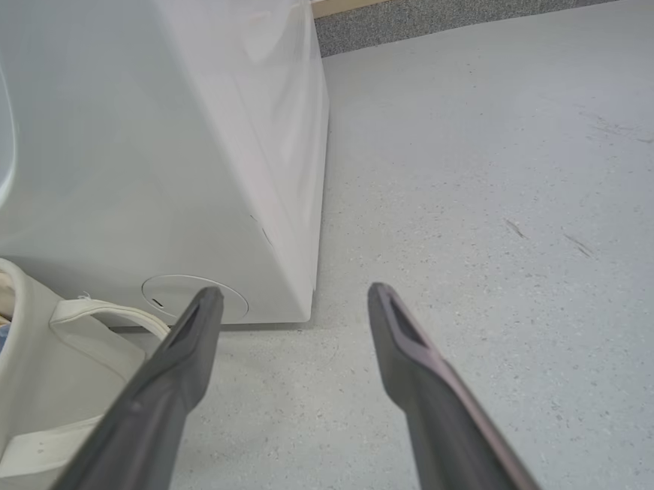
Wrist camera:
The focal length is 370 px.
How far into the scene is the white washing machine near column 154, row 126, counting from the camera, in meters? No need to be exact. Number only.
0.20

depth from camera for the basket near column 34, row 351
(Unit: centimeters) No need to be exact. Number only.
25

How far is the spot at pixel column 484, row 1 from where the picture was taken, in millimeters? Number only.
749

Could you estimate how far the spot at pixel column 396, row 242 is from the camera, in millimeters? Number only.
489

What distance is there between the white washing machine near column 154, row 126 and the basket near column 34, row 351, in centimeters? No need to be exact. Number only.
20

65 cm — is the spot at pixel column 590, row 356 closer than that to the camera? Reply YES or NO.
YES.

